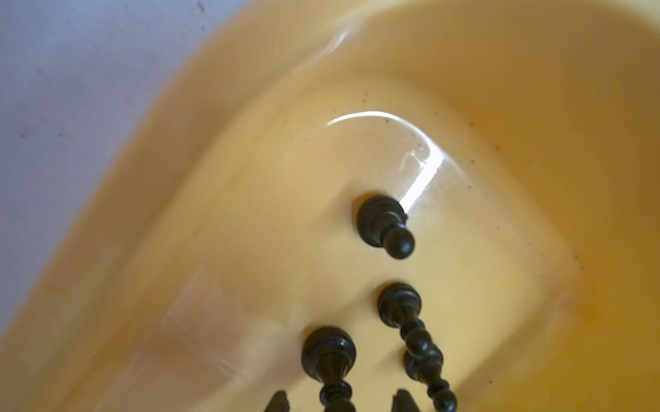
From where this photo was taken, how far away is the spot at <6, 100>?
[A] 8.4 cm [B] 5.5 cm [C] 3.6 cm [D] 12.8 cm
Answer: A
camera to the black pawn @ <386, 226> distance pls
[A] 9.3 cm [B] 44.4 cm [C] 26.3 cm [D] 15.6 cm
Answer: A
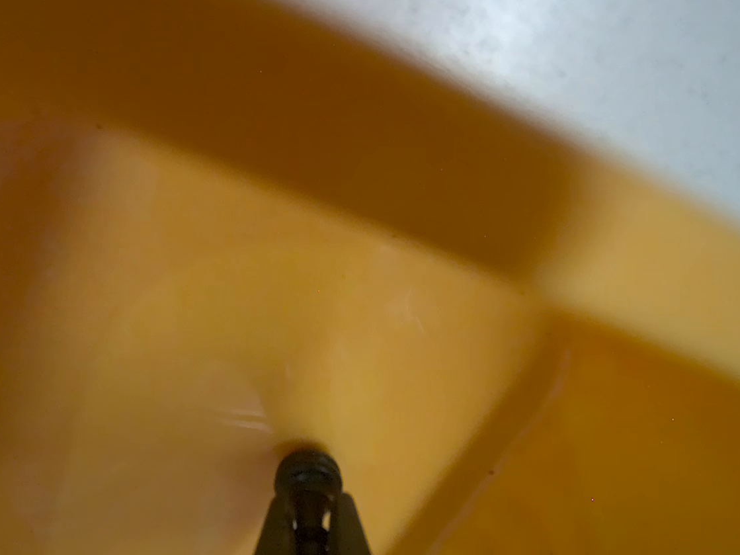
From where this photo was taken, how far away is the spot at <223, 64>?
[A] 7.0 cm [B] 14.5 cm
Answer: A
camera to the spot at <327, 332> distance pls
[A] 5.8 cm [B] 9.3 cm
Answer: B
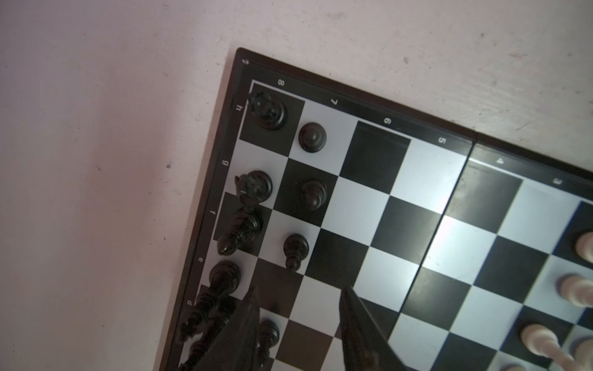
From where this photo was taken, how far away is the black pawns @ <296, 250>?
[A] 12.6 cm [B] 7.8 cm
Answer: A
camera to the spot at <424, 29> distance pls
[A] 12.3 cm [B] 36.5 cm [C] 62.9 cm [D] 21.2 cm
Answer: A
